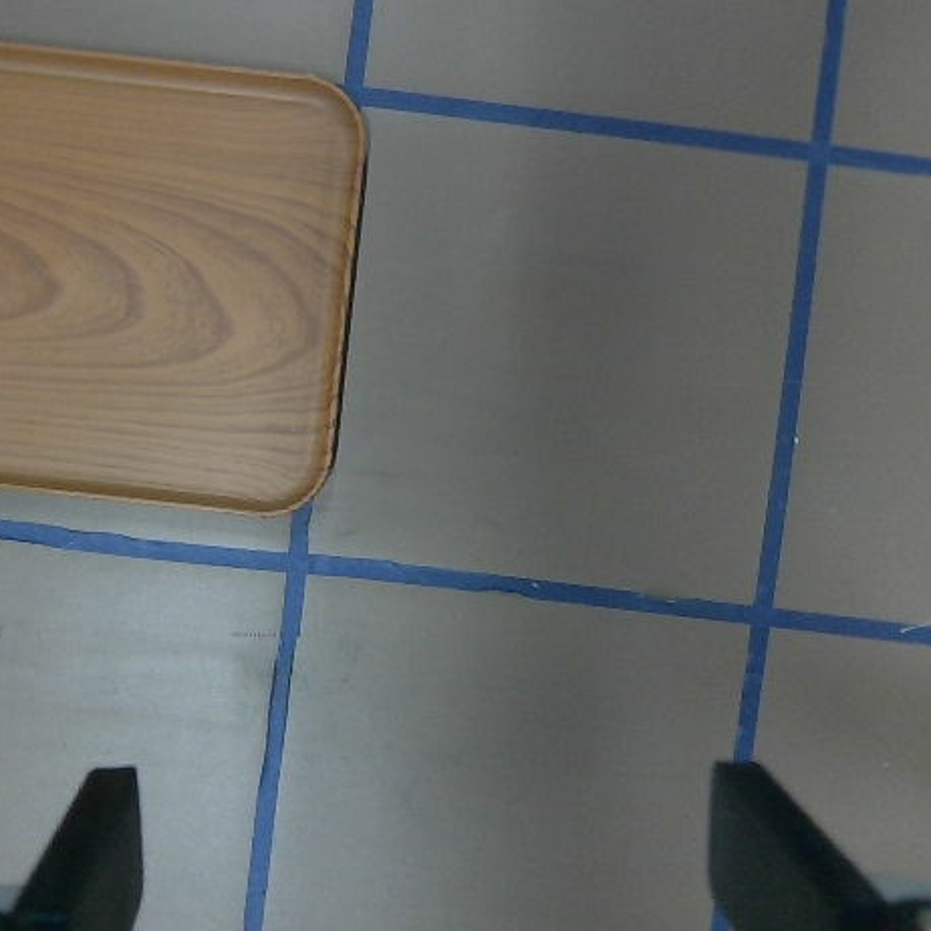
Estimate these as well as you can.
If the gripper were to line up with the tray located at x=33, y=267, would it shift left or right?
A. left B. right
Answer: A.
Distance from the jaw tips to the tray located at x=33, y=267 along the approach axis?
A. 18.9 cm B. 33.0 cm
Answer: B.
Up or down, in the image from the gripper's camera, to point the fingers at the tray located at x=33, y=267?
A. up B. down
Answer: A.
